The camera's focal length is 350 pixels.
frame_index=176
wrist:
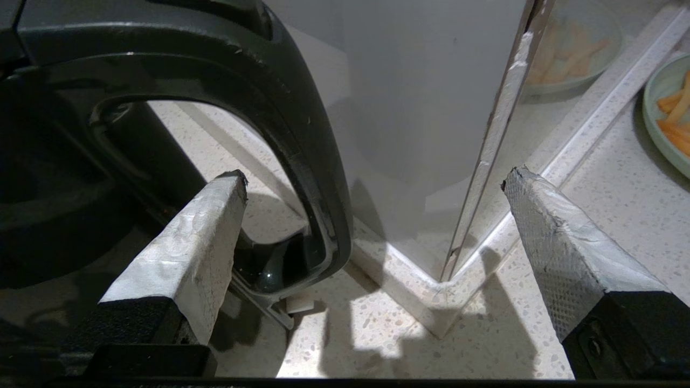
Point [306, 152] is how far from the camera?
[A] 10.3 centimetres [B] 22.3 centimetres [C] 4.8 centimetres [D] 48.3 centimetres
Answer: [A] 10.3 centimetres
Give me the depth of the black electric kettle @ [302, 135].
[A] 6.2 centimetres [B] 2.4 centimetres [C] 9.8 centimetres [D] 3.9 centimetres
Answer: [C] 9.8 centimetres
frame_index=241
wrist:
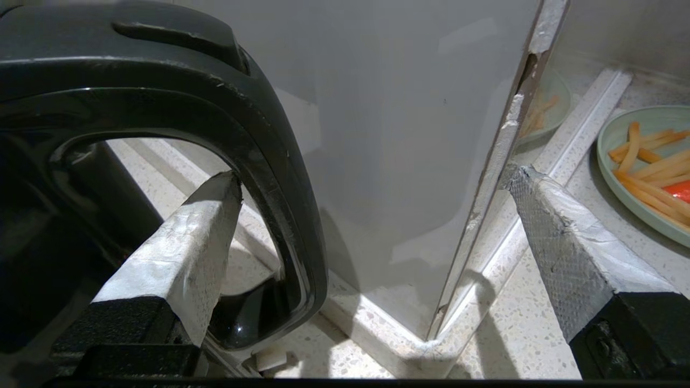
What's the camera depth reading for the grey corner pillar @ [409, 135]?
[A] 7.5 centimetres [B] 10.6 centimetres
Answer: [B] 10.6 centimetres
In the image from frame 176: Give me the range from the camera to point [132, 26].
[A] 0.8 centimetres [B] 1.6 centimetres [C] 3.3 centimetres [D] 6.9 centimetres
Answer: [D] 6.9 centimetres
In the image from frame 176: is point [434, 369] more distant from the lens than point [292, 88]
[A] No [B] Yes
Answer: [B] Yes
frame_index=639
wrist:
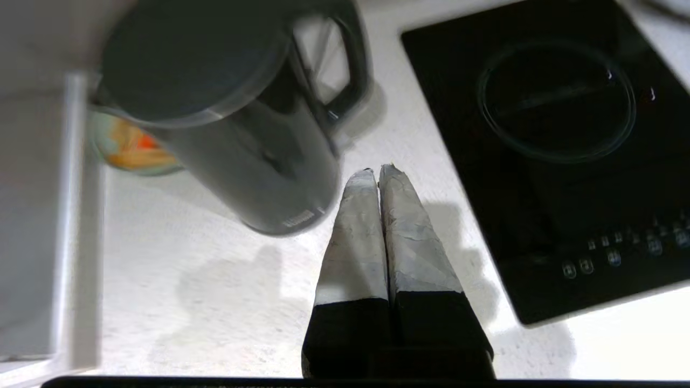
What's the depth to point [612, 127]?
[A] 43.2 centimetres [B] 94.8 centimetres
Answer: [A] 43.2 centimetres
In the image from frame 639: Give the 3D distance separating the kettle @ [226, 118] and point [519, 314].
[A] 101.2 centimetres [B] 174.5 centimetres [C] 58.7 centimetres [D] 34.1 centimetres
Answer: [D] 34.1 centimetres
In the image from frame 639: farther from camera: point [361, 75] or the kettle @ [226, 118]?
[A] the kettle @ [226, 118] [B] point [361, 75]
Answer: [B] point [361, 75]
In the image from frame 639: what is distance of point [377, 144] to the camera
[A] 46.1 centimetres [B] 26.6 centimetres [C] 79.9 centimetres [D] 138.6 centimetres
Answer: [A] 46.1 centimetres
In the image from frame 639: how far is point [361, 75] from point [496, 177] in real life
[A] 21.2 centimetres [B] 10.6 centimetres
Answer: [A] 21.2 centimetres
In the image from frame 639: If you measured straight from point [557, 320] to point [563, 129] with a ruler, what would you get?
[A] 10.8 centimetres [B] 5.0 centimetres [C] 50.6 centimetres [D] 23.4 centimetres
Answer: [D] 23.4 centimetres
